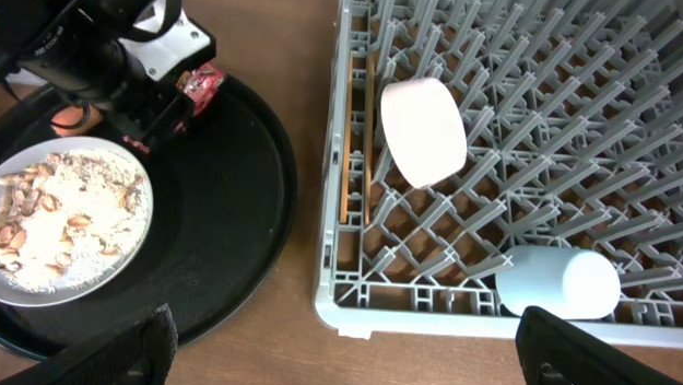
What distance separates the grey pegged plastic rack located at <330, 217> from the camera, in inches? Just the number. 12.1
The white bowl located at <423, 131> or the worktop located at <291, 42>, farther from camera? worktop
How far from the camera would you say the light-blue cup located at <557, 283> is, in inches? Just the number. 11.9
